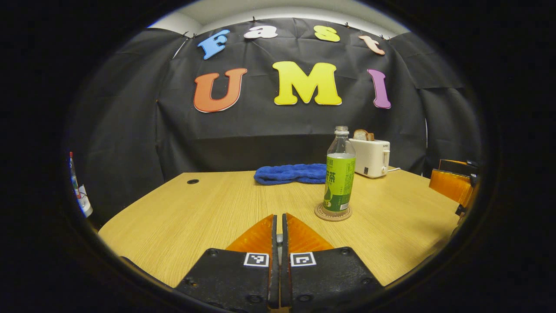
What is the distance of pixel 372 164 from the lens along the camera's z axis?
16.60 inches

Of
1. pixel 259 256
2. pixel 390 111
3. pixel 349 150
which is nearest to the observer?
pixel 259 256

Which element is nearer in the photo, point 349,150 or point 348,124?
point 349,150

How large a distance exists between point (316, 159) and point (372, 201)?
1.222ft

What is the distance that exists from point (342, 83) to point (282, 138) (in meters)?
0.46

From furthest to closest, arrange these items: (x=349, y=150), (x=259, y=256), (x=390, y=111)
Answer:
(x=390, y=111) → (x=349, y=150) → (x=259, y=256)

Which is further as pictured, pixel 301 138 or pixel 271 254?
pixel 301 138

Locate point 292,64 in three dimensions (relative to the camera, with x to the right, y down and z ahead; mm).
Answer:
(74, -553, 555)

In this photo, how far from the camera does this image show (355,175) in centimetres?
49.6

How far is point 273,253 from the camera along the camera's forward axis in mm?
74

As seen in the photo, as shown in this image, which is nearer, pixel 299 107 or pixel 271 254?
pixel 271 254

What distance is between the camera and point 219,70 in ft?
1.89

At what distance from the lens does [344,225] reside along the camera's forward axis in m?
0.21

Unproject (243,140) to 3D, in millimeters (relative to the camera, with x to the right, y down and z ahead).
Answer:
(-153, -98, 604)

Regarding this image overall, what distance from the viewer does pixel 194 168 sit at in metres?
0.64

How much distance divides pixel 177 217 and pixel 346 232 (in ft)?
1.16

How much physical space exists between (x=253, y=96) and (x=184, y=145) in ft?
1.50

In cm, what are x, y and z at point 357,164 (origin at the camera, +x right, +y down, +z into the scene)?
(32.5, 2.4, 50.1)

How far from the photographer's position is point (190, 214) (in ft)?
0.83

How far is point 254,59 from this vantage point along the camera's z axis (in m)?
0.56

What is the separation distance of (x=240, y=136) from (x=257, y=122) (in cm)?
10.4

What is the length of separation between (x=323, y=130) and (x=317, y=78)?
309 mm

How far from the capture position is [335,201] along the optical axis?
0.818 feet
